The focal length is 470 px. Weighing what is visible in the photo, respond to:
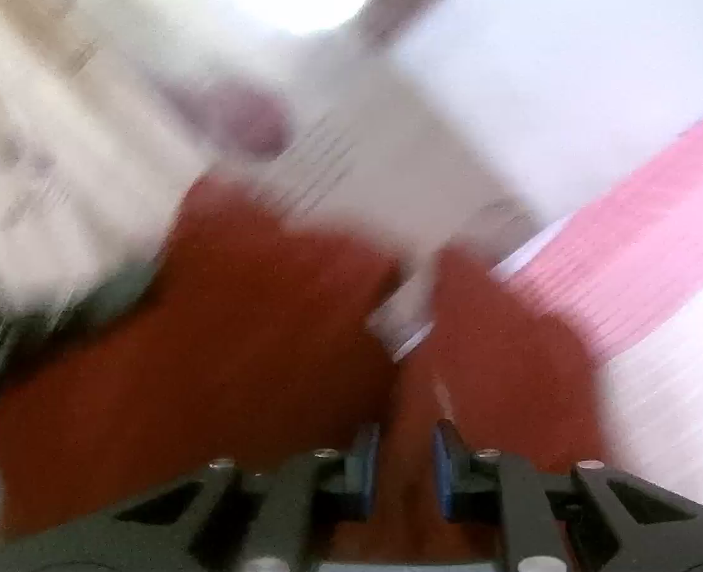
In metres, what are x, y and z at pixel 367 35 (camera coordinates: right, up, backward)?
(0.012, 0.312, -0.525)

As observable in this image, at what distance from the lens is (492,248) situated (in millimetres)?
578

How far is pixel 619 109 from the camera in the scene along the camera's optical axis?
465 mm

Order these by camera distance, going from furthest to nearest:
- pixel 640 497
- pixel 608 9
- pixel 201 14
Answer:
pixel 201 14
pixel 608 9
pixel 640 497

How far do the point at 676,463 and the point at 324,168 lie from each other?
0.525m

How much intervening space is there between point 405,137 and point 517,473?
52.8 centimetres

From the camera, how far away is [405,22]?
51.3 cm

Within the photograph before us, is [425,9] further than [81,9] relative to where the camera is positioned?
No

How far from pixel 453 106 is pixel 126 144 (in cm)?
50.3

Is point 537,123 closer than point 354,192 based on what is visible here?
Yes

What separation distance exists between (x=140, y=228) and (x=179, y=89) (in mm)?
225

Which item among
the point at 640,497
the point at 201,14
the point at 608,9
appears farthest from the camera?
the point at 201,14

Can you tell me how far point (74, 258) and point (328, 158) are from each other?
607 millimetres

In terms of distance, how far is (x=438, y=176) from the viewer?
1.859ft

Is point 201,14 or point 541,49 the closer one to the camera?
point 541,49

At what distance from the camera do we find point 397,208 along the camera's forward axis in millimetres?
591

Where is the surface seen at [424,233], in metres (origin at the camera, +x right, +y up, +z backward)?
(0.092, 0.067, -0.595)

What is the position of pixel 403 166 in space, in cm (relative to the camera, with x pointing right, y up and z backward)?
(6.2, 14.9, -57.1)

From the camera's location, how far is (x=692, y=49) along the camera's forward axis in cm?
39.8

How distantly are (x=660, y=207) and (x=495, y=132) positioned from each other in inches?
9.92

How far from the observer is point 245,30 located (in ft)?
1.794

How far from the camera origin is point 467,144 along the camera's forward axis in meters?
0.545

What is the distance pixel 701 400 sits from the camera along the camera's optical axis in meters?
0.154
